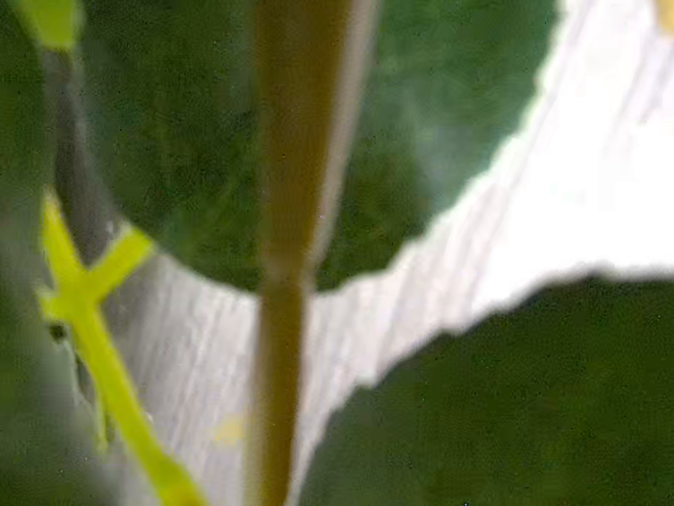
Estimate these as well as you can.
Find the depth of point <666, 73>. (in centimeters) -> approximately 10.1 cm
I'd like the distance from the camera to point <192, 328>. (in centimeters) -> approximately 12.0 cm
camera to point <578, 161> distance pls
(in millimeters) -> approximately 104 mm
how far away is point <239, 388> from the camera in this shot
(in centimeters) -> approximately 11.8 cm
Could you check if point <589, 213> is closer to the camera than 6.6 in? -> yes
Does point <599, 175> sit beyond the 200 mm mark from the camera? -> no
